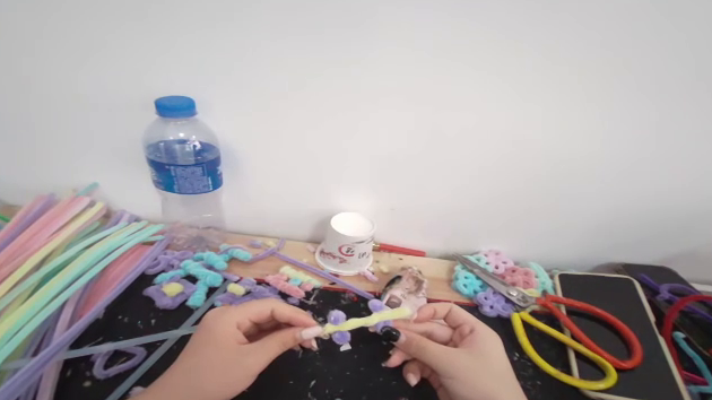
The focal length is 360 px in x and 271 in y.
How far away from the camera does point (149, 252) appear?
393mm

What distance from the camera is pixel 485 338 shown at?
283mm

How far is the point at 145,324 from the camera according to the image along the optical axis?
0.323 meters

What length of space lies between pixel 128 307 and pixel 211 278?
0.080 metres

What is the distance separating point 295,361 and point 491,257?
28.1 centimetres

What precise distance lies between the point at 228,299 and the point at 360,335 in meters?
0.139

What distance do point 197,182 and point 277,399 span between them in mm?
252

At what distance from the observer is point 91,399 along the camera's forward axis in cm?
26.6

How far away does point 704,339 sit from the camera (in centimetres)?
38.0

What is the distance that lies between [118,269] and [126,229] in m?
0.062

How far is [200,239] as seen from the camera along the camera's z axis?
43.3 centimetres

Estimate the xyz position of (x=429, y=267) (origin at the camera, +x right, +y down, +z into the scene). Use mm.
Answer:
(91, 112, 452)

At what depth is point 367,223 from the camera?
0.400 metres

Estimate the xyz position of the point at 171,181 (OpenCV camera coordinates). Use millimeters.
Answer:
(-171, -24, 322)

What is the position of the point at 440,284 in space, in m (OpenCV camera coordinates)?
(0.099, 0.132, 0.426)

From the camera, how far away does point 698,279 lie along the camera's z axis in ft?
1.481

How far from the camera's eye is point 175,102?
285 millimetres
